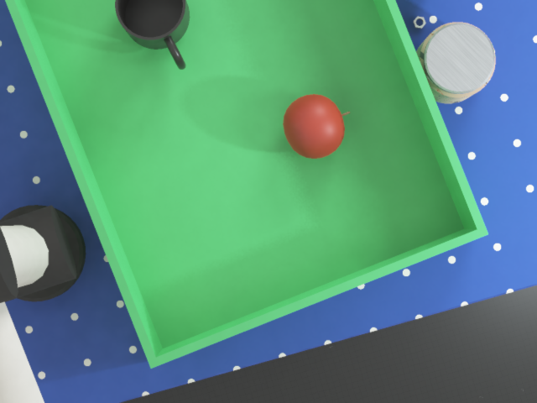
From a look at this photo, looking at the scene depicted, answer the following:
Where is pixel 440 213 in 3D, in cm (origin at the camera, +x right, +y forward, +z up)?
(20.2, 190.7, -1.4)

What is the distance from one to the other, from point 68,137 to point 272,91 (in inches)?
10.25

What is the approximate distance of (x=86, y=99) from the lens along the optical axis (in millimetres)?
1908

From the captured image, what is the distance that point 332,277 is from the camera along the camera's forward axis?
6.254 feet

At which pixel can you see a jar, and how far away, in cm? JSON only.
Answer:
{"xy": [456, 61], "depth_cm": 179.2}

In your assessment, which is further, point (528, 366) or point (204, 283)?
point (528, 366)

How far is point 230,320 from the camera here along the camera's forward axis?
190.6cm

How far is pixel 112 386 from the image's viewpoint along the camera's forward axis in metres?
1.91

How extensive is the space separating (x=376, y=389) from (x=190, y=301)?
0.76 m

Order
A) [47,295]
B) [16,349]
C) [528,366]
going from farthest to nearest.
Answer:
1. [528,366]
2. [47,295]
3. [16,349]

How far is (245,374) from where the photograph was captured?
259.1 cm

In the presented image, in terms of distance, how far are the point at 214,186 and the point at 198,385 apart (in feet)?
2.47

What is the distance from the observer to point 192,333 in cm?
190.5

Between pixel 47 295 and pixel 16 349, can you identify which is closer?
pixel 16 349

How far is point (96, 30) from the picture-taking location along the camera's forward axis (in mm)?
1909

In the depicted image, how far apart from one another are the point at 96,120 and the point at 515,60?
0.50 m

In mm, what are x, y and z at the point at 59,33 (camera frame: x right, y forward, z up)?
(-245, 1909, 198)

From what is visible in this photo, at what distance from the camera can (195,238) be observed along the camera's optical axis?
1.91 m
